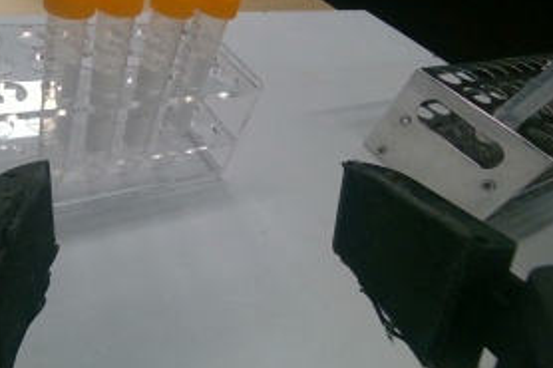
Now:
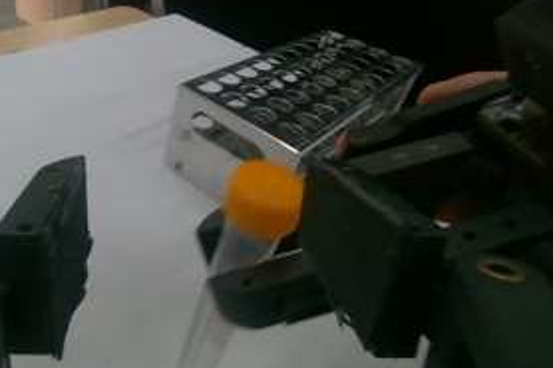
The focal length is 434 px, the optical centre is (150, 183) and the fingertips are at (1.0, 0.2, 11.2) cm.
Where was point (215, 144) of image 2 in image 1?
[439, 135]
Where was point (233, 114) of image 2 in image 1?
[478, 108]
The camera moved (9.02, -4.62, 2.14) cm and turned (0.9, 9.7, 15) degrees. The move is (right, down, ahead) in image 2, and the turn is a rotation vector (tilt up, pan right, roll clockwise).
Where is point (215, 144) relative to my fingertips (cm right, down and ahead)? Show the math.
In image 1: (439, 135)
Lens distortion: small
Without the rotation = (439, 135) rotated by (-0.9, -9.7, -15) degrees = (324, 88)
Shift in x = 324 - 215 = 109 px
Pixels from centre = 324 - 150 = 174 px
Depth = (focal length × move right - pixels from centre × move ahead) / shift = (434 × 9.02 - 174 × 2.14) / 109 = (3914.68 - 372.36) / 109 = 3542.32 / 109 = 32.5 cm
Right of the camera = (x - centre x) × depth / focal length = (215 - 150) × 32.5 / 434 = 4.9 cm
Down from the camera = (y - centre y) × depth / focal length = (144 - 183) × 32.5 / 434 = -2.9 cm
From the fingertips = (right, down, depth) - fingertips = (4.9, -2.9, 32.5) - (1.0, 0.2, 11.2) = (3.9, -3.1, 21.3) cm
Would closing now pinch that exact spot? no
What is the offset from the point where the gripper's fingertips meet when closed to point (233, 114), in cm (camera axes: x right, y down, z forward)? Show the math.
In image 1: (478, 108)
Lens distortion: small
Without the rotation = (478, 108) rotated by (-0.9, -9.7, -15) degrees = (349, 57)
Shift in x = 349 - 233 = 116 px
Pixels from centre = 349 - 150 = 199 px
Depth = (focal length × move right - pixels from centre × move ahead) / shift = (434 × 9.02 - 199 × 2.14) / 116 = (3914.68 - 425.86) / 116 = 3488.82 / 116 = 30.1 cm
Right of the camera = (x - centre x) × depth / focal length = (233 - 150) × 30.1 / 434 = 5.8 cm
Down from the camera = (y - centre y) × depth / focal length = (114 - 183) × 30.1 / 434 = -4.8 cm
From the fingertips = (right, down, depth) - fingertips = (5.8, -4.8, 30.1) - (1.0, 0.2, 11.2) = (4.8, -5.0, 18.9) cm
Would closing now pinch that exact spot? no
